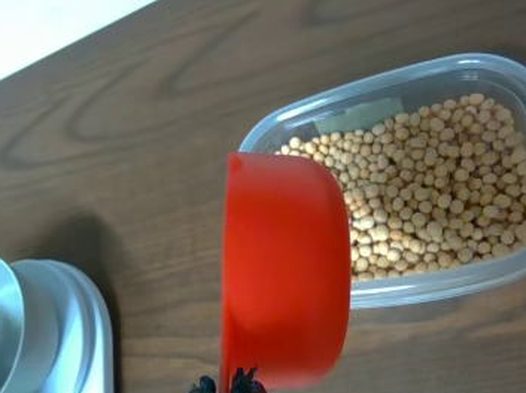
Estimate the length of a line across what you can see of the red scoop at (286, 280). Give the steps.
True size ≈ 5.4 cm
Endpoints: (285, 387), (288, 157)
Apparent size = √((288 − 285)² + (387 − 157)²) = 230 px
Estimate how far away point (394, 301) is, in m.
0.23
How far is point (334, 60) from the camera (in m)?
0.35
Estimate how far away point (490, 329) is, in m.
0.27
